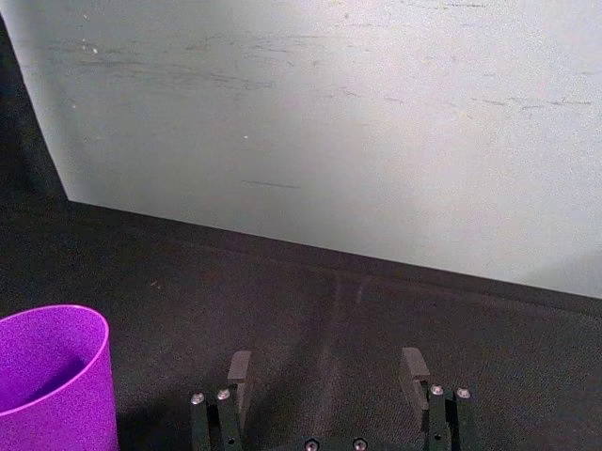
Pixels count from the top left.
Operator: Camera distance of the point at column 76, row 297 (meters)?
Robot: 0.332
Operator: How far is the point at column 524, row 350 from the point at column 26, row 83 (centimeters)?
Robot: 101.6
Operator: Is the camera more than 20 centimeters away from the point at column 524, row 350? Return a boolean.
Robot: true
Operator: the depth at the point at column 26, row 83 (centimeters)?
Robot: 80.2
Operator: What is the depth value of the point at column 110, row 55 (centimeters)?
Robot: 72.4
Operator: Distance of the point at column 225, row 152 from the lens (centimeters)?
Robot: 73.9
